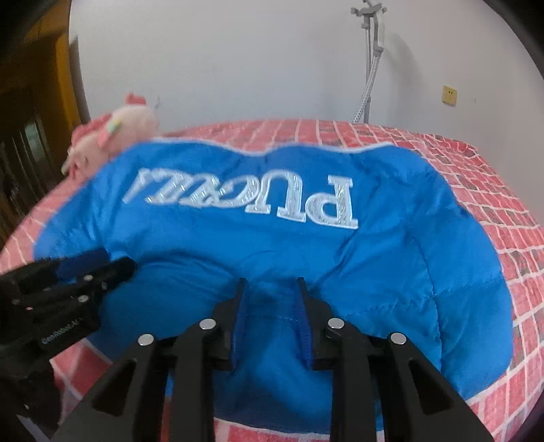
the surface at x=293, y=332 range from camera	3.9 inches
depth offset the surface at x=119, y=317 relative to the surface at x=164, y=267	-1.2 inches
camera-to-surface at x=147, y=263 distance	5.2 inches
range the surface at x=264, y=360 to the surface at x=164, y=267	3.5 inches
